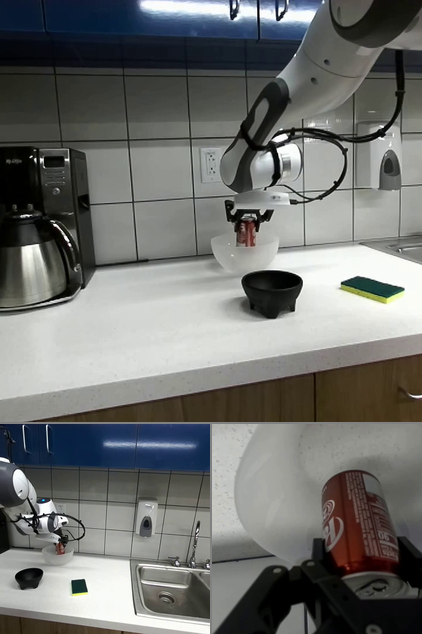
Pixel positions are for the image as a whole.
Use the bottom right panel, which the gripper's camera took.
I want the depth gap: how far behind the can at 358,520 is pixel 395,437? -> Pixel 395,437 sits 6.5 cm further back.
How much distance separates the camera from pixel 225,483? -> 24.8 cm or so.
How far does pixel 247,581 lie from the point of view of this shot? -> It's roughly 36.0 cm from the lens.
Depth reading at pixel 326,446? -> Around 21.7 cm.
Roughly how much farther back than pixel 400,618 is pixel 340,513? -> 7.5 cm behind.
what is distance of pixel 353,601 to the camera -> Around 8.3 cm.
